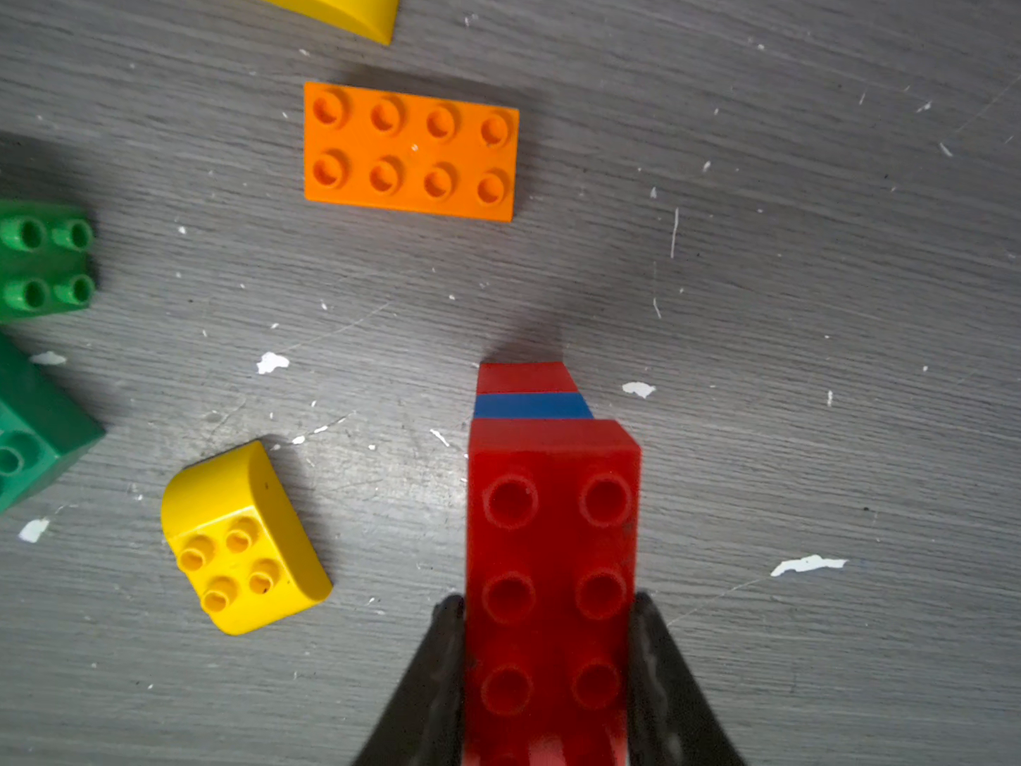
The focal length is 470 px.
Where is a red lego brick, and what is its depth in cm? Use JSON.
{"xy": [555, 473], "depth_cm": 7.9}
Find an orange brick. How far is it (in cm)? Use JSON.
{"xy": [395, 151], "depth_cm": 13.8}
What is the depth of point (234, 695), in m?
0.189
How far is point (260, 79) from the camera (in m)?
0.150
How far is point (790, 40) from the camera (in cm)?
16.1
